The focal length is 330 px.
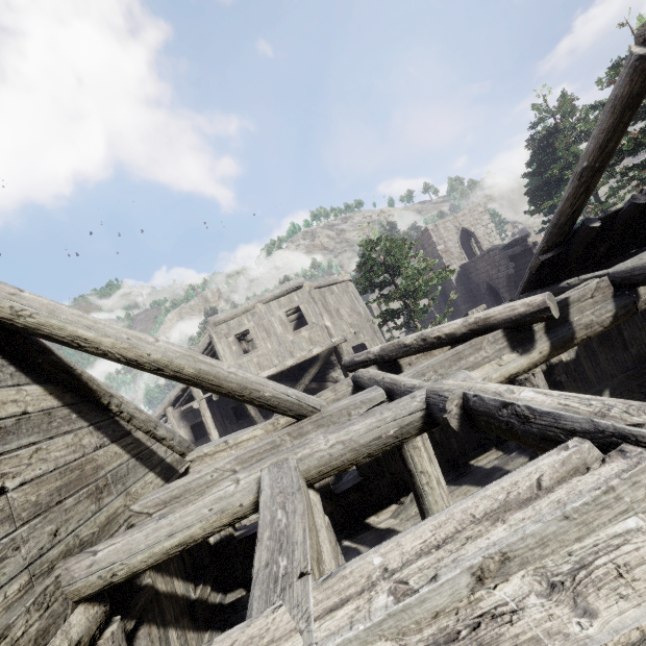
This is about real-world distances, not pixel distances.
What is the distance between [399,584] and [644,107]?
18870mm

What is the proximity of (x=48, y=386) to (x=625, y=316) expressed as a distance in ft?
30.0

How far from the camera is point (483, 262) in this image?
2679 cm

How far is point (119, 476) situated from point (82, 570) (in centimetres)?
176

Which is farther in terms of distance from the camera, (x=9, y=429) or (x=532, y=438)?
(x=9, y=429)

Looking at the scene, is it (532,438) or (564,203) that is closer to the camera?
(532,438)

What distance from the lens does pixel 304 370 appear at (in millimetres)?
16085

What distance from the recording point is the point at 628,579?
113cm

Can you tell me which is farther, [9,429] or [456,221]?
[456,221]

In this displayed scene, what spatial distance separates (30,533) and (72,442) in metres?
1.23

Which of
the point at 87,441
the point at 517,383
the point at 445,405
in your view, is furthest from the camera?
the point at 517,383

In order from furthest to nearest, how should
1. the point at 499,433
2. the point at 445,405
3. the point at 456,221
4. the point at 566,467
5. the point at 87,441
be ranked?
the point at 456,221 → the point at 87,441 → the point at 445,405 → the point at 499,433 → the point at 566,467

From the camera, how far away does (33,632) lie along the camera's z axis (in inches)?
108

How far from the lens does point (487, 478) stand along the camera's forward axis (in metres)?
6.96

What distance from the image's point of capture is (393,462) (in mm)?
7732

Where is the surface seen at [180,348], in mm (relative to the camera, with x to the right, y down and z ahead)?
(-1915, 345, 4479)

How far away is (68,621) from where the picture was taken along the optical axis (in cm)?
308

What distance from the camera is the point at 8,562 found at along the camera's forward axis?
292cm

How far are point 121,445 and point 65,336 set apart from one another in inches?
89.8

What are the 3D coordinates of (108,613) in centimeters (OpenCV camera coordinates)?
(-229, 311, 354)

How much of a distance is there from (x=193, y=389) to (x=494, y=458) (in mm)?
12905

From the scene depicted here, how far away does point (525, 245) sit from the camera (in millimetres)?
25749

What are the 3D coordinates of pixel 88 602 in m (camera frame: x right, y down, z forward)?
(-2.38, 2.84, 3.34)
